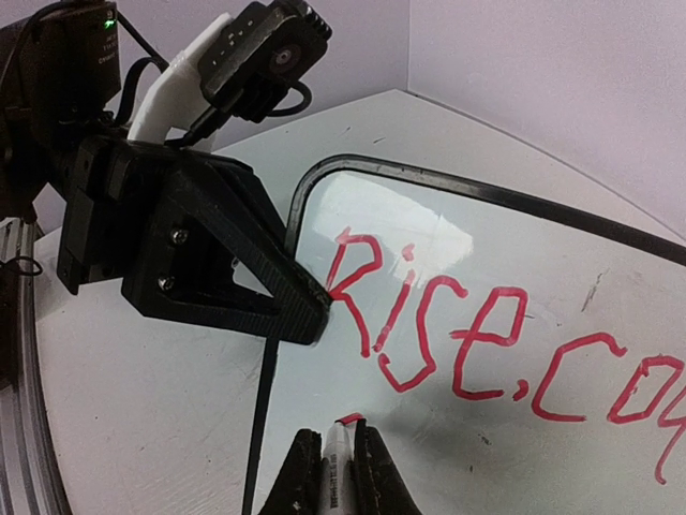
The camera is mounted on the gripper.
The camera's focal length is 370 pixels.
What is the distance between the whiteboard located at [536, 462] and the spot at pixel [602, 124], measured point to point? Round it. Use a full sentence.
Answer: Measured point to point, the whiteboard located at [536, 462] and the spot at pixel [602, 124] are 0.53 metres apart.
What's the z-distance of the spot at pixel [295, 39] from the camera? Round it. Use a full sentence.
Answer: The camera sees the spot at pixel [295, 39] at a depth of 0.12 metres.
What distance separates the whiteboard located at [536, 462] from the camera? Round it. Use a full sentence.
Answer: Relative to the camera, the whiteboard located at [536, 462] sits at a depth of 0.10 metres.
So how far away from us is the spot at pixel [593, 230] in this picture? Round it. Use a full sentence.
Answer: Along the camera's viewing axis, the spot at pixel [593, 230] is 0.09 metres out.
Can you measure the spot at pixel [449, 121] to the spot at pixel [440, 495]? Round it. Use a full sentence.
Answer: Measured in 3D, the distance from the spot at pixel [449, 121] to the spot at pixel [440, 495] is 0.58 metres.
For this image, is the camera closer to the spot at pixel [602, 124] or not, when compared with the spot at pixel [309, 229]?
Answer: Nope.
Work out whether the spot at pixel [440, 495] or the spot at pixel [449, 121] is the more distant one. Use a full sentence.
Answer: Between the spot at pixel [440, 495] and the spot at pixel [449, 121], the more distant from the lens is the spot at pixel [449, 121].
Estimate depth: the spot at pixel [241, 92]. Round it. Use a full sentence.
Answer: From the viewpoint of this photo, the spot at pixel [241, 92] is 0.13 metres away.
